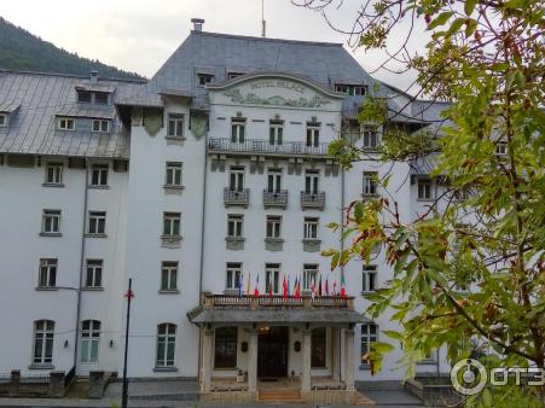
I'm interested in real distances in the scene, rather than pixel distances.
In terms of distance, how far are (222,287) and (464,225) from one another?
23.9 metres

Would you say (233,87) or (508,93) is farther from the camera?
(233,87)

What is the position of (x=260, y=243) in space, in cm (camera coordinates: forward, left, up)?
(2734, 62, -201)

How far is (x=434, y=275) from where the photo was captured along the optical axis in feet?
8.39

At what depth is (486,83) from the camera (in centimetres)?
321

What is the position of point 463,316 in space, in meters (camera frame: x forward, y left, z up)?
(2.93, -1.05, -0.62)

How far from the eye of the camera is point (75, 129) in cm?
2873

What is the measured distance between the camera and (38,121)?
1135 inches

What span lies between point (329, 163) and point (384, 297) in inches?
983

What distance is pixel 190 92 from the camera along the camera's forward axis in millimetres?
27545

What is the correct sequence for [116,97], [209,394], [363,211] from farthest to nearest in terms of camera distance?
[116,97] > [209,394] > [363,211]

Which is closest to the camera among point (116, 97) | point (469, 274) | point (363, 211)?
point (363, 211)

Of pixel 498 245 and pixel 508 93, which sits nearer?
pixel 508 93

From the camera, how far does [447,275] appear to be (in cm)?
283

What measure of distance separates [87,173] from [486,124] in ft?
87.6

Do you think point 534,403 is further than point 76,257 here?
No

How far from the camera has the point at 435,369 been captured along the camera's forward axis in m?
28.1

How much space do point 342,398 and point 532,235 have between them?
23465 mm

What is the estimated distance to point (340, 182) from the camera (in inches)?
1118

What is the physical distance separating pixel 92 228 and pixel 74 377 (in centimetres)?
741

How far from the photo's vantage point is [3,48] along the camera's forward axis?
3036 inches

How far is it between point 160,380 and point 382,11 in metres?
24.1

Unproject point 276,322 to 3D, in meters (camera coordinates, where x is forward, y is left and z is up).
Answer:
(24.75, -0.16, -5.52)
